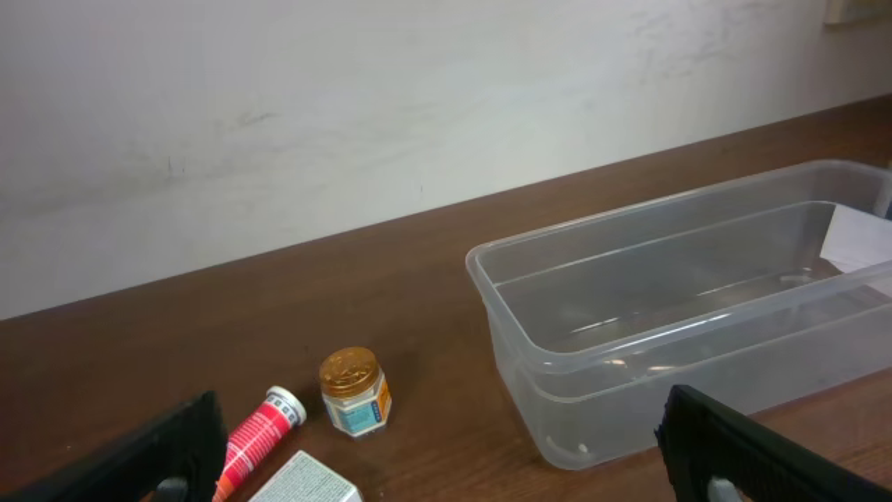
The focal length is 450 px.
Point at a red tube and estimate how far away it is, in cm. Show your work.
Position in the image: (280, 413)
Edges: (236, 430), (262, 457)
Apparent size = √((262 - 236)² + (457 - 430)²) = 37 px
Physical size ≈ 2.5 cm
Depth = focal length · physical size / apparent size = 450 · 2.5 / 37 = 30.4 cm
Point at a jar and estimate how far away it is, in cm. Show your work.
Position in the image: (351, 375)
Edges: (340, 350), (369, 431)
Apparent size = √((369 - 340)² + (431 - 350)²) = 86 px
Physical size ≈ 5.9 cm
Depth = focal length · physical size / apparent size = 450 · 5.9 / 86 = 30.9 cm
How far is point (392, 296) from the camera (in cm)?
46.6
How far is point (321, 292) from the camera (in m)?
0.496
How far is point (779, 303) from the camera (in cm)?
23.7
